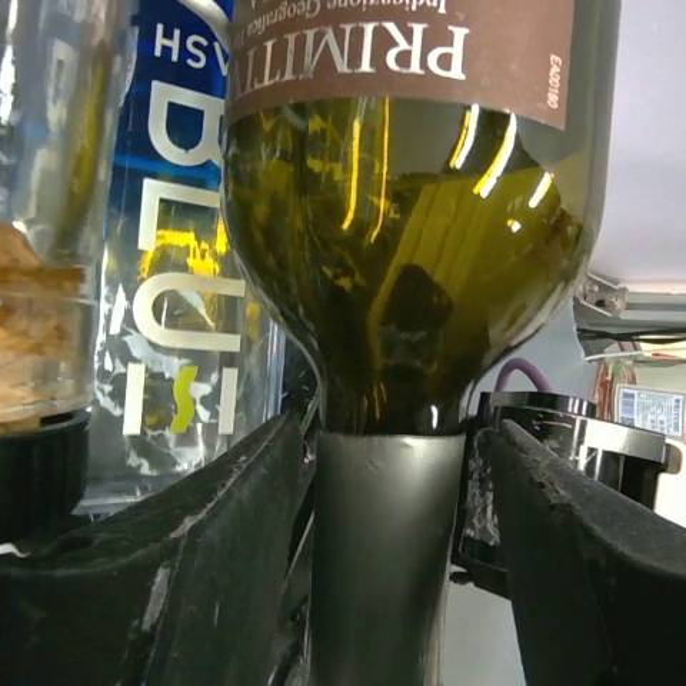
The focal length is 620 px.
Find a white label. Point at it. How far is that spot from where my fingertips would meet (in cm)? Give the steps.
Where the fingertips would meet: pixel (390, 422), depth ≈ 14.9 cm
White label: pixel (649, 408), depth ≈ 64.2 cm
Ahead = object depth - fingertip depth = 64.2 - 14.9 = 49.3 cm
Right of the fingertips ≈ 26.2 cm
Down from the fingertips ≈ 4.4 cm
Total distance = √(ahead² + right² + down²) = √(49.3² + 26.2² + 4.4²) = 56.0 cm
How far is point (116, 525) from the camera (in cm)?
7.9
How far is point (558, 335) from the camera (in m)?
0.56
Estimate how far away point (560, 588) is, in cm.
7.5
